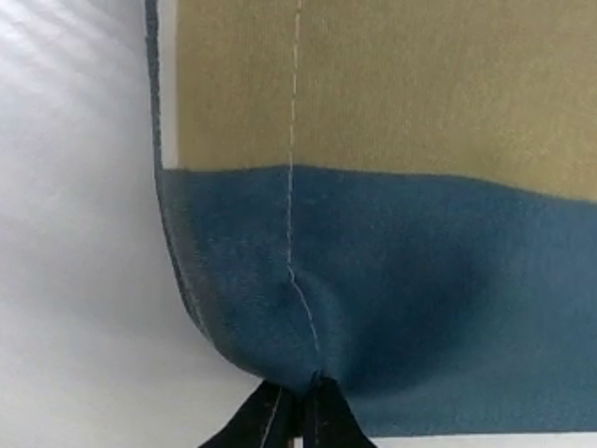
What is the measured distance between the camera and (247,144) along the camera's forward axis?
14.0cm

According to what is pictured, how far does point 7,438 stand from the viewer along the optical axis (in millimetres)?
174

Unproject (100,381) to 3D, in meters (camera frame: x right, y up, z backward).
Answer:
(-0.049, -0.039, -0.169)

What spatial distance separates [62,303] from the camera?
0.16 meters

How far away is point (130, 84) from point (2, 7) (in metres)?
0.03

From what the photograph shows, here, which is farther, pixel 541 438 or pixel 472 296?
pixel 541 438

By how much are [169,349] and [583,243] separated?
100 millimetres

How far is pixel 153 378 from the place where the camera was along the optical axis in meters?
0.17

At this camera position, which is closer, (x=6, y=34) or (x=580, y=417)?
(x=6, y=34)

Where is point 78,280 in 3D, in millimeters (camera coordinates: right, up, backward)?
(-49, -13, -156)

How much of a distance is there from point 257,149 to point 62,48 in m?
0.04

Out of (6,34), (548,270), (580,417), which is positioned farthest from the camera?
(580,417)

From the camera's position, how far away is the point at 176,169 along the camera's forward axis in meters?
0.14

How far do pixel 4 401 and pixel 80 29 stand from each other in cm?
9.3

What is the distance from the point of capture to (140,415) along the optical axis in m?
0.18

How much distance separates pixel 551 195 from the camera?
15.0 cm

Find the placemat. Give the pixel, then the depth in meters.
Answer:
(511, 87), 0.138 meters

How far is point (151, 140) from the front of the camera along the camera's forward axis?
142 mm
